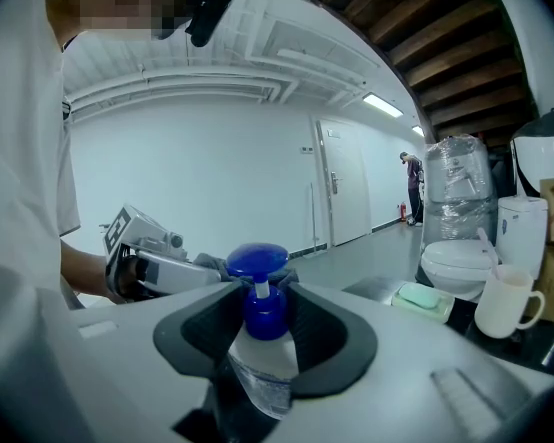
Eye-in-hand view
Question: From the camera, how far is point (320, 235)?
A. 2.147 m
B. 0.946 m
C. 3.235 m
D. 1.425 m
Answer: A

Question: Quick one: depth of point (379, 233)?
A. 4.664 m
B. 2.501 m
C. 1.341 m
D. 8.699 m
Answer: B

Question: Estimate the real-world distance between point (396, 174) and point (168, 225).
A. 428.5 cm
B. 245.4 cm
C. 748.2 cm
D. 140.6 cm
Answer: A

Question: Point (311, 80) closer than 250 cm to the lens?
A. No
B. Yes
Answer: B

